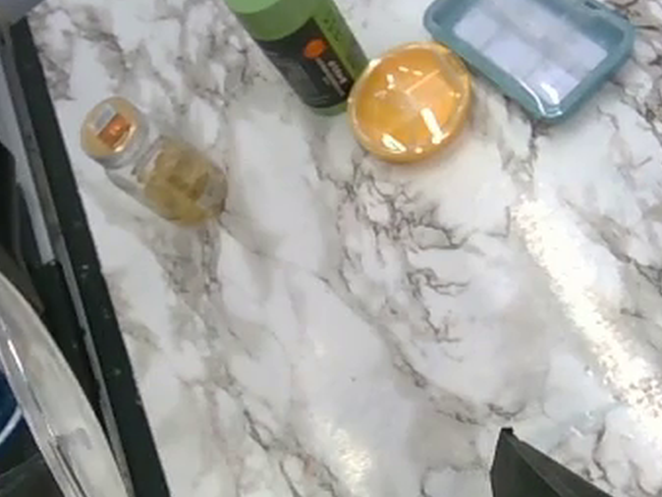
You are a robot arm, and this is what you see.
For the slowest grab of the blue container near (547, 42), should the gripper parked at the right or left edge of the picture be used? Left
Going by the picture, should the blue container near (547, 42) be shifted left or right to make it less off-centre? Left
